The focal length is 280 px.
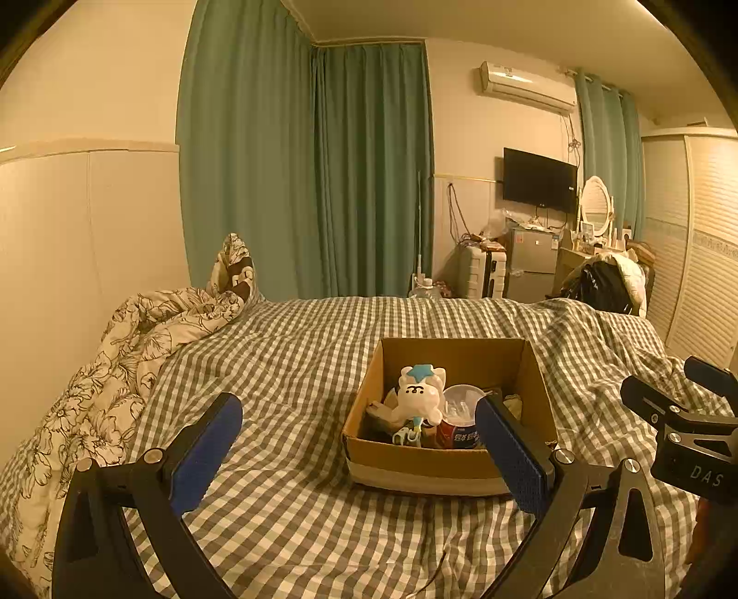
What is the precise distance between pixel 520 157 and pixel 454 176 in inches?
23.62

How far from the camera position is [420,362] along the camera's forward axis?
403 millimetres

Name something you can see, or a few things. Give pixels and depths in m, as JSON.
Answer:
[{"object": "white plush", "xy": [418, 396], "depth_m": 0.267}, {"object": "open box", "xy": [415, 461], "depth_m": 0.239}, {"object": "checked bed", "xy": [300, 350], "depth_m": 0.533}]

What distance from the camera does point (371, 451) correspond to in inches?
9.79

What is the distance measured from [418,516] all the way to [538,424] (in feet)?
0.551

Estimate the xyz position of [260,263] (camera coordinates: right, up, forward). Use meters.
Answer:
(-0.469, 0.250, 1.289)

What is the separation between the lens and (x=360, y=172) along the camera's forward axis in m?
2.102

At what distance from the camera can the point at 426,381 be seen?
0.280m

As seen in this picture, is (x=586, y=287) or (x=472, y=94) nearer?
(x=586, y=287)

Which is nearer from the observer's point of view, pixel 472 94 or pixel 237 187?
pixel 237 187

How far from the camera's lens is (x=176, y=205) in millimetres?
657

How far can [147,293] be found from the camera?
1.637 feet

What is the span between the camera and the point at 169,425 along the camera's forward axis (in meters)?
0.328

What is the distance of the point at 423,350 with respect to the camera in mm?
395

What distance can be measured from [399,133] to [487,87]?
0.877m

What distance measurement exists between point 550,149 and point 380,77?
155.3 centimetres

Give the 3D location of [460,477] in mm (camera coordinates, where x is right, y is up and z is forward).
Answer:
(101, -160, 235)

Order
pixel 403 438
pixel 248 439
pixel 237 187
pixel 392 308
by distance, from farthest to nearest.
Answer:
pixel 237 187 → pixel 392 308 → pixel 248 439 → pixel 403 438
